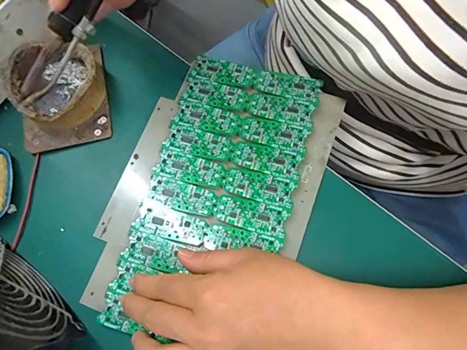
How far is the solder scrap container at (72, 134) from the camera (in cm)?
32.7
